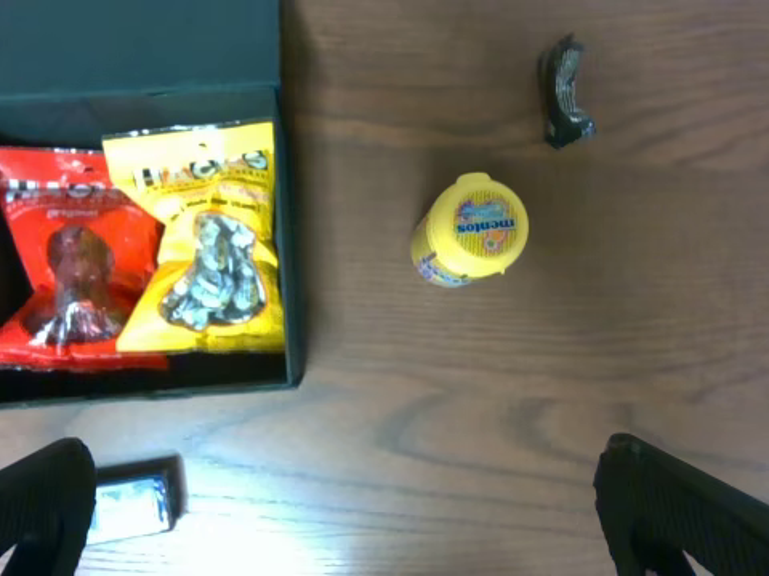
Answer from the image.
(1) Is the yellow-lidded tub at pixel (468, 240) sitting left or right of the fingertips?
Solution: right
(2) The red packet, left of the hand or right of it?
Solution: left
(3) Give me the range from the camera to the red packet. [cm] Leave out the unit.
Solution: 32.4
